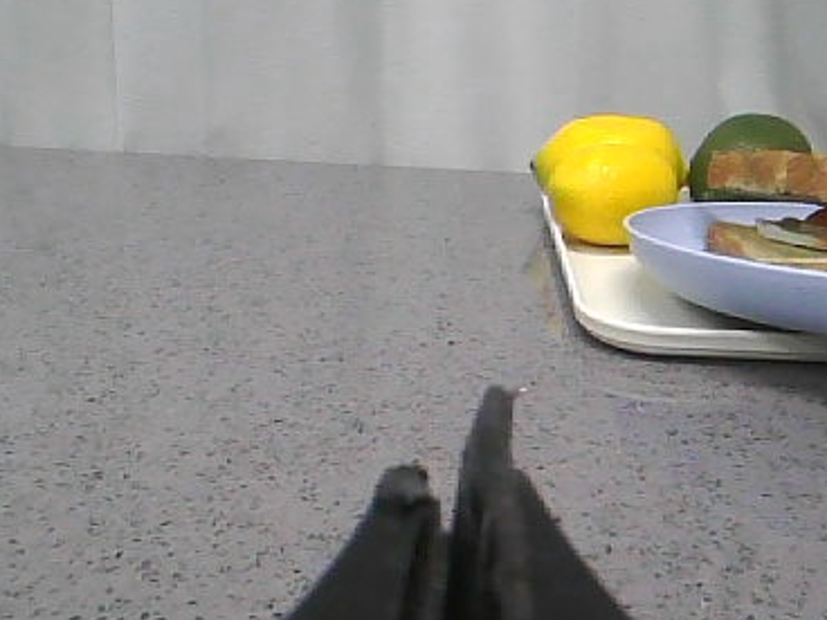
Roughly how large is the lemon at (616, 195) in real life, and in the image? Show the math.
Actual span ≈ 7.0 cm
Endpoints: (549, 195), (677, 195)
Span in pixels = 677 - 549 = 128 px
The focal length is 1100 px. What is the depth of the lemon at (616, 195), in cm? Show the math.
Distance = focal length × actual span / span in pixels = 1100 × 7.0 / 128 = 60.2 cm
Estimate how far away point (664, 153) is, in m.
0.622
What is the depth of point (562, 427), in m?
0.391
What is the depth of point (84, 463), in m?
0.351
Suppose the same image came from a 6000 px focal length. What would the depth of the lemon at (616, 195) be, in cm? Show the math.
Distance = focal length × actual span / span in pixels = 6000 × 7.0 / 128 = 328.1 cm
